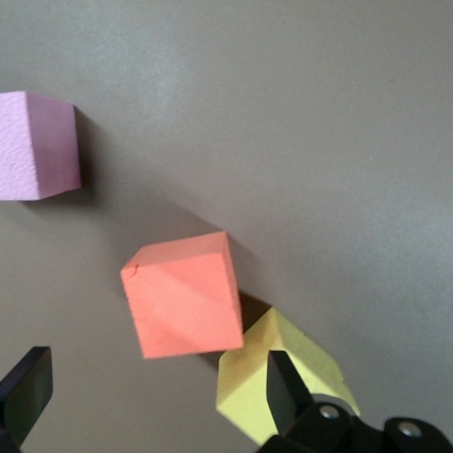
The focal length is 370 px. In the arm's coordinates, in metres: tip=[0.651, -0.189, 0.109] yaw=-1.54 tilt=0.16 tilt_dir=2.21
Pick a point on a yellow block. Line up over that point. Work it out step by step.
Yellow block: at (242, 403)
Spot straight below the gripper: (178, 319)
Offset right in the picture ≈ 0.038 m
Offset up in the picture ≈ -0.055 m
Picture right, in the arm's axes = (cos(yaw), sin(yaw)) = (cos(-1.54), sin(-1.54)) = (0.031, -1.000)
Picture up, in the arm's axes = (-sin(yaw), cos(yaw)) = (1.000, 0.031)
Move = offset right * picture right + offset up * picture up = 0.038 * (0.031, -1.000) + (-0.055) * (1.000, 0.031) = (-0.054, -0.040) m
Target = tip + move = (0.651, -0.189) + (-0.054, -0.040) = (0.597, -0.229) m
Length of the move = sqrt((-0.054)^2 + (-0.040)^2) = 0.067 m
Lined up before the move (within 0.02 m)? 0.067 >= 0.02, so no
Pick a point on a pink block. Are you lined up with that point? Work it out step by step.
Pink block: at (7, 143)
Spot straight below the gripper: (178, 319)
Offset right in the picture ≈ -0.097 m
Offset up in the picture ≈ 0.103 m
Picture right, in the arm's axes = (cos(yaw), sin(yaw)) = (cos(-1.54), sin(-1.54)) = (0.031, -1.000)
Picture up, in the arm's axes = (-sin(yaw), cos(yaw)) = (1.000, 0.031)
Move = offset right * picture right + offset up * picture up = -0.097 * (0.031, -1.000) + 0.103 * (1.000, 0.031) = (0.100, 0.100) m
Target = tip + move = (0.651, -0.189) + (0.100, 0.100) = (0.751, -0.089) m
Length of the move = sqrt(0.100^2 + 0.100^2) = 0.141 m
Lined up (within 0.02 m)? 0.141 >= 0.02, so no
